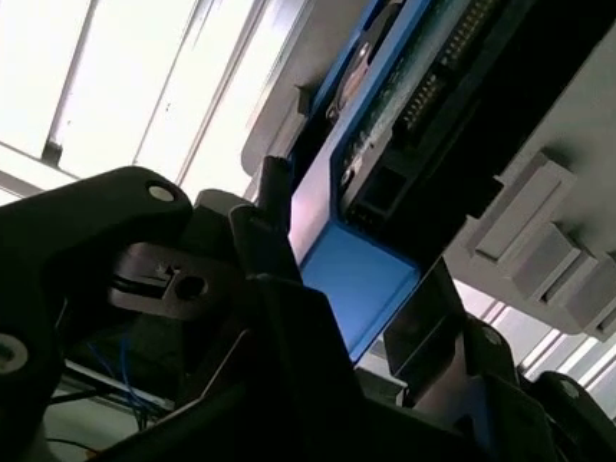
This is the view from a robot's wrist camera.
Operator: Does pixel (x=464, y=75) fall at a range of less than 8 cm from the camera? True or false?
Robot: False.
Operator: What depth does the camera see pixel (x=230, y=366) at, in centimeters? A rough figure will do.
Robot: About 9 cm from the camera.
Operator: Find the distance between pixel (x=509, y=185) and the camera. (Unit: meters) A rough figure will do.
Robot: Maybe 0.26 m.
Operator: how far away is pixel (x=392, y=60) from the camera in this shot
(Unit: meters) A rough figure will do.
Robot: Maybe 0.13 m.
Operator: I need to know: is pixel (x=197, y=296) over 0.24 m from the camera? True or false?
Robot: False.
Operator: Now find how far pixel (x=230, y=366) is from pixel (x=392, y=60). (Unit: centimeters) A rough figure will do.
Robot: About 8 cm.
